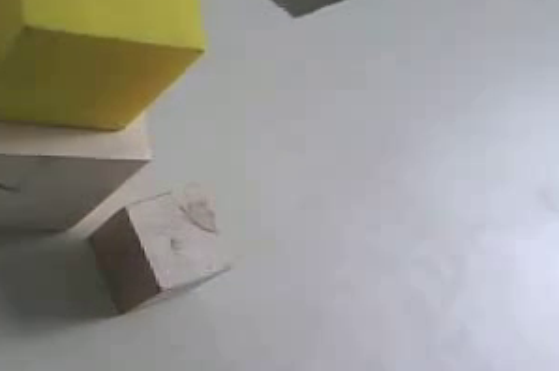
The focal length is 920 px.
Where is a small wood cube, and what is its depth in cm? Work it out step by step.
Location: (158, 248)
Endpoints: (99, 269), (216, 226)
Size in pixels = √((216 - 99)² + (269 - 226)²) = 125 px
Actual size ≈ 5.4 cm
Depth = focal length × actual size / size in pixels = 920 × 5.4 / 125 = 39.7 cm
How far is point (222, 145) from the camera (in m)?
0.459
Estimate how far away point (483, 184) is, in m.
0.537
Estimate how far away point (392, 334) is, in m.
0.470
